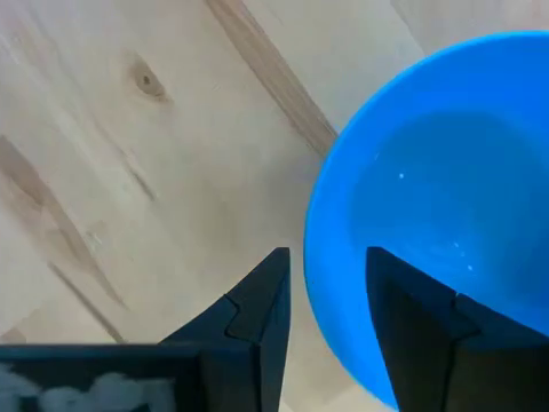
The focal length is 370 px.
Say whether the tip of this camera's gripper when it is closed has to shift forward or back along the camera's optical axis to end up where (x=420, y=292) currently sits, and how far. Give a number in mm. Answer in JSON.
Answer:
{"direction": "back", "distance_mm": 33}

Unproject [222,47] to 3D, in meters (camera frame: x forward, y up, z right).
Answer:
(0.144, 0.061, -0.020)

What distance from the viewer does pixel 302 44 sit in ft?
0.461

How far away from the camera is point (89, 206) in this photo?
0.160m

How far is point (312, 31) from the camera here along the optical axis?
139 mm

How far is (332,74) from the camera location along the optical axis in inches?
5.56

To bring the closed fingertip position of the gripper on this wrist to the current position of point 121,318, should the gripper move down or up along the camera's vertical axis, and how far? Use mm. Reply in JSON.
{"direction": "down", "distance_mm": 32}

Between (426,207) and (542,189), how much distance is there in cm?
4.6

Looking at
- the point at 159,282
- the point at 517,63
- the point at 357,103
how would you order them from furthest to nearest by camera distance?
the point at 159,282
the point at 357,103
the point at 517,63

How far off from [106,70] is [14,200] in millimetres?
68

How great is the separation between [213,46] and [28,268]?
4.87 inches

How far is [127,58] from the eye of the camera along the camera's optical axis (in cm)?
14.8

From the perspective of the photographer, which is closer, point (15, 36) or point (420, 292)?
point (420, 292)

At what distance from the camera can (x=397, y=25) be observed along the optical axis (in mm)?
136

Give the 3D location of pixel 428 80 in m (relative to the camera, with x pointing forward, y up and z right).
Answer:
(0.120, 0.042, 0.052)

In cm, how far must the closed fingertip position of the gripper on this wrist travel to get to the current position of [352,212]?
4.2

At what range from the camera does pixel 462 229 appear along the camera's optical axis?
0.479 feet

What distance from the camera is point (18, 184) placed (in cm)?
16.2

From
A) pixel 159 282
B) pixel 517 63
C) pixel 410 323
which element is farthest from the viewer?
pixel 159 282

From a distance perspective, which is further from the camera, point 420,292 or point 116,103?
point 116,103

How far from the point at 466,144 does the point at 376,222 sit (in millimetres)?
45

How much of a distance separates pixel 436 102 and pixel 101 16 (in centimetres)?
13.1

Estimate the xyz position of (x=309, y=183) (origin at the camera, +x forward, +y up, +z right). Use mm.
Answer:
(149, 9, 14)

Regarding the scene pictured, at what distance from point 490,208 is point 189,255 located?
12.5cm

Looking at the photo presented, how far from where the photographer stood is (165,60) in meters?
0.147

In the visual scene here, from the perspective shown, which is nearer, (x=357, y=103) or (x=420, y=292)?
(x=420, y=292)

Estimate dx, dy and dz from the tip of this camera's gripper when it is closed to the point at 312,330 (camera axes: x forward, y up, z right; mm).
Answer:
(52, -36, -2)
